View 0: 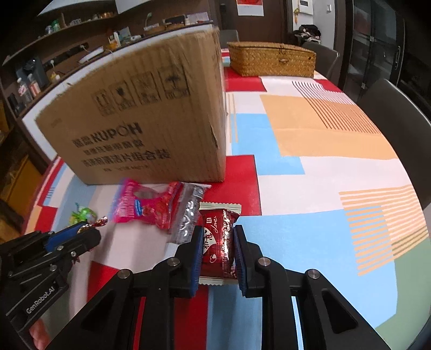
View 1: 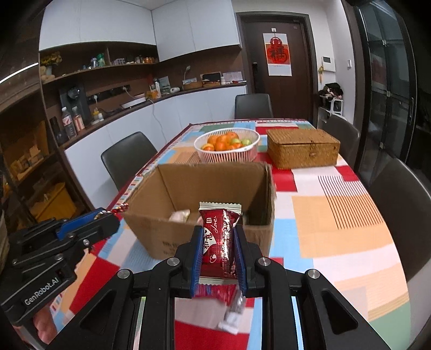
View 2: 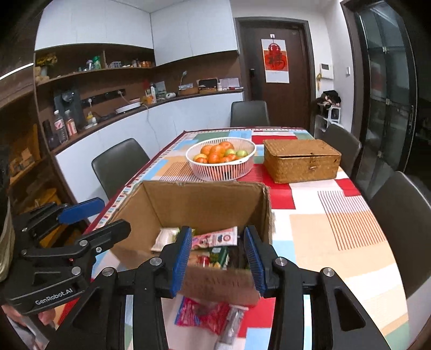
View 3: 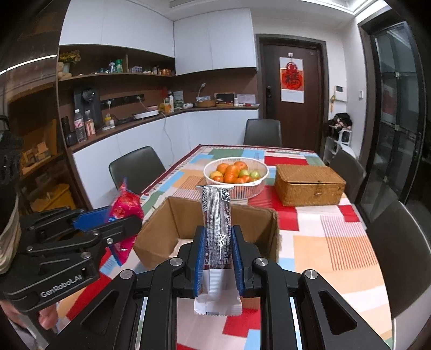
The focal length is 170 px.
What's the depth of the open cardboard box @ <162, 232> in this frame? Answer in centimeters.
33.1
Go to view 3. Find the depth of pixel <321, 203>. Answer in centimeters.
50.8
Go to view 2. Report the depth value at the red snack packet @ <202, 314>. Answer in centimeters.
19.7
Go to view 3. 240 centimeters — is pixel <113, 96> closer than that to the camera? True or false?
true
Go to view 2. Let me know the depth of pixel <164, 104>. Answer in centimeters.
167.6
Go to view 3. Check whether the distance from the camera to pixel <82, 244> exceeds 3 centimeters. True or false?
true
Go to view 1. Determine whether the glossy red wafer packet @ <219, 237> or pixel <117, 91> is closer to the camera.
glossy red wafer packet @ <219, 237>
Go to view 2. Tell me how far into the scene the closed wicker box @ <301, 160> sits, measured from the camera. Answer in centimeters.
44.5
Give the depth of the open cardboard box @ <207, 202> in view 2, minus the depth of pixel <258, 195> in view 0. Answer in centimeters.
11.6
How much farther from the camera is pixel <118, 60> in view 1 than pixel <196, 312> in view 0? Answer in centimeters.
104.5
